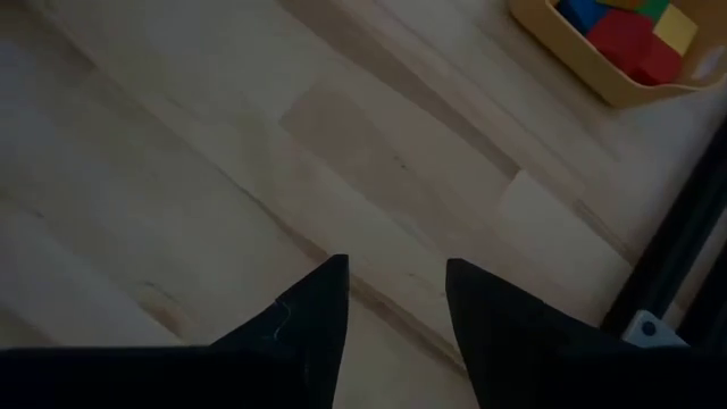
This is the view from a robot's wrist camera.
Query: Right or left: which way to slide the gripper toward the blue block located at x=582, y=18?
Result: Pretty sure it's right.
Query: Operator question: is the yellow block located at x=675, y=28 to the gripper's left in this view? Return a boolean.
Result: False
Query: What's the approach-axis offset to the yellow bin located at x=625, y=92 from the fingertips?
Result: 17.9 cm.
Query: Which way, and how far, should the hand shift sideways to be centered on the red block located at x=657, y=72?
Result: Estimate: 19.3 cm to the right.
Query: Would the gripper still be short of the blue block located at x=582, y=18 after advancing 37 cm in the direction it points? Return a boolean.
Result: False
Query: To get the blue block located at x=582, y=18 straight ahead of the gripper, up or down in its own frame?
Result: In gripper coordinates, pointing straight at the blue block located at x=582, y=18 requires the gripper to move up.
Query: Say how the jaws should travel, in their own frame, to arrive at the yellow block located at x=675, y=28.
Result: Shift 21.3 cm to the right, 8.3 cm up and 20.1 cm forward.
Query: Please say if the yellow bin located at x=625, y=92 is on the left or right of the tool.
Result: Right, no doubt.
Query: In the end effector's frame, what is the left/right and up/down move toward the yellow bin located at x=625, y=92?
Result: The in-plane displacement from the gripper axis to the yellow bin located at x=625, y=92 amounts to 17.4 cm to the right and 4.0 cm up.
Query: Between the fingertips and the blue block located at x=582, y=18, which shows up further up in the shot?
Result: In the shot, the blue block located at x=582, y=18 appears further up.
